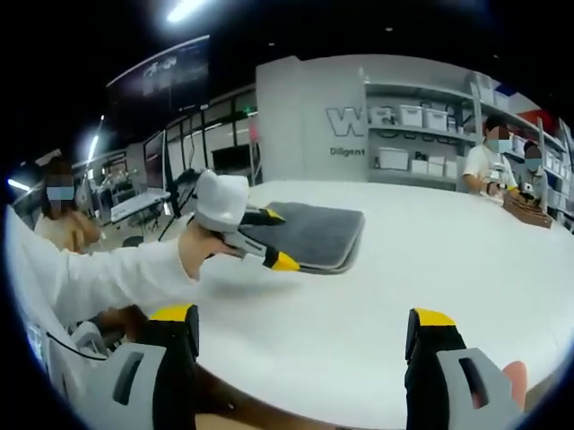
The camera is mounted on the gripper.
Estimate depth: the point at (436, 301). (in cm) About 23 centimeters
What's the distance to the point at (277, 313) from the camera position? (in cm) About 26 centimeters
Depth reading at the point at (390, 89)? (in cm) About 171 centimeters
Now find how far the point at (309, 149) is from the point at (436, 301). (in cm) About 286 centimeters
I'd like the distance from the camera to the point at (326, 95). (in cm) About 237 centimeters
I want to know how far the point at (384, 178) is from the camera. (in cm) About 247 centimeters
